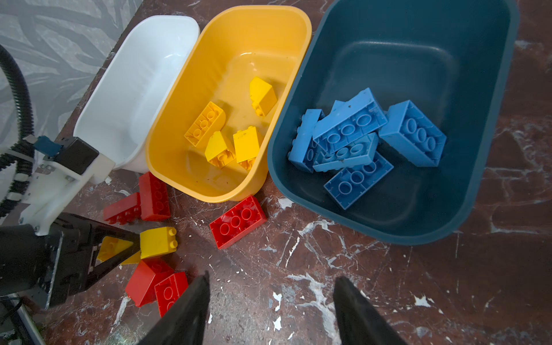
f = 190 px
Prompt: From the viewpoint of someone looking out from the camera, is the white tub at x=127, y=98 on their left or right?
Response: Left

Prompt: Is the gripper's right side, from the camera's view, the side facing the yellow brick at x=158, y=240?
Response: No

Prompt: After giving the photo a quarter turn to the left, is the gripper below or above the yellow brick at x=158, y=240?
Response: Above

